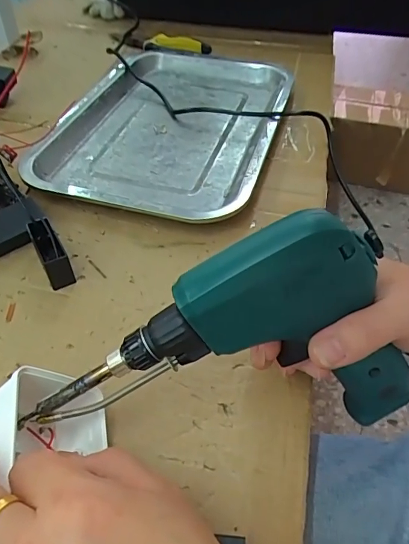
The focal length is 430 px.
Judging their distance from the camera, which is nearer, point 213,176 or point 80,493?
point 80,493

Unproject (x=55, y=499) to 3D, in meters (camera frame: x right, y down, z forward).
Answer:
(-0.052, 0.080, 0.150)

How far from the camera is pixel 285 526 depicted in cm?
20.8

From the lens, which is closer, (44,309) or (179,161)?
(44,309)

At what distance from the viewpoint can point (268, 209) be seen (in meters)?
0.371

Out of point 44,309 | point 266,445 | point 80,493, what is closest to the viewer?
point 80,493

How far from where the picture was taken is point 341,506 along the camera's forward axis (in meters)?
0.280

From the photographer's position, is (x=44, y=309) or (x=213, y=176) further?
(x=213, y=176)

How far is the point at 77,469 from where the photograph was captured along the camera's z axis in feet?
0.531

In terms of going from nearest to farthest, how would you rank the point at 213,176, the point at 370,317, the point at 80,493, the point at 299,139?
the point at 80,493 < the point at 370,317 < the point at 213,176 < the point at 299,139

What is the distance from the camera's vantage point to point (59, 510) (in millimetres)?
145

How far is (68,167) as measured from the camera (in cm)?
41.1

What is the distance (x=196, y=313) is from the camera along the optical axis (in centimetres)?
18.8

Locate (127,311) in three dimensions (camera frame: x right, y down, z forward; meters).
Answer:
(-0.054, 0.028, 0.298)

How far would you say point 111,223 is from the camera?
35.9 centimetres

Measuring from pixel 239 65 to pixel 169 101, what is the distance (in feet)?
0.365

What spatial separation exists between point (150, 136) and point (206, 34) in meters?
0.332

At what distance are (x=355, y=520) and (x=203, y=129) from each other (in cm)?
37.3

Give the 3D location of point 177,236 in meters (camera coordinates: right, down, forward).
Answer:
(-0.022, -0.029, 0.345)

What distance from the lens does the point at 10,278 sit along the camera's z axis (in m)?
0.316

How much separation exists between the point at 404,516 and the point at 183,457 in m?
0.158

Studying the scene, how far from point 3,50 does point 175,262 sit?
46.9 cm

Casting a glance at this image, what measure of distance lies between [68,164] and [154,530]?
34.9 centimetres
